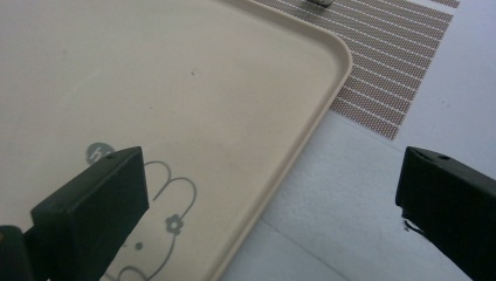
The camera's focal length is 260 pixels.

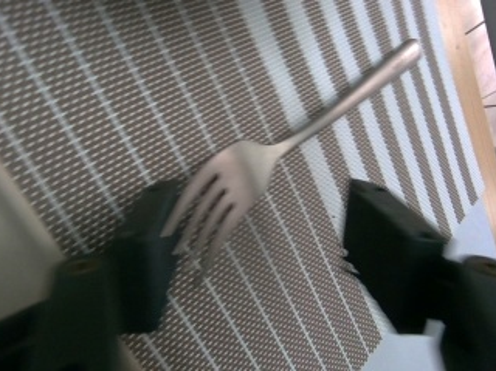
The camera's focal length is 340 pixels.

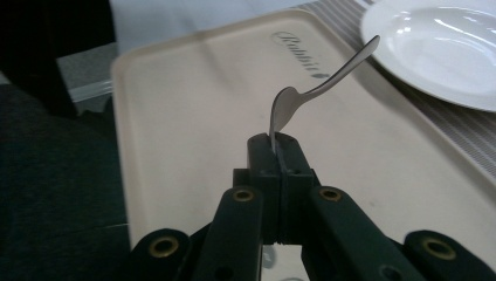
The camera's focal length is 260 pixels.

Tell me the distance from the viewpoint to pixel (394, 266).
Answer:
0.048 metres.
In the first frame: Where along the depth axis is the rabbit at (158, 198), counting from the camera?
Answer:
0.166 metres.
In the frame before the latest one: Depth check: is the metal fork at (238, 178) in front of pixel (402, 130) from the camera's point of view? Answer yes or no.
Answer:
Yes.
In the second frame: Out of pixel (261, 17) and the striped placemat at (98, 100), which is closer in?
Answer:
The striped placemat at (98, 100).
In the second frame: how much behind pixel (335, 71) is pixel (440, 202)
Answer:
0.058 metres.
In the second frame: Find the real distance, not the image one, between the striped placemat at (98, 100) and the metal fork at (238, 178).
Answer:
0.051 metres.
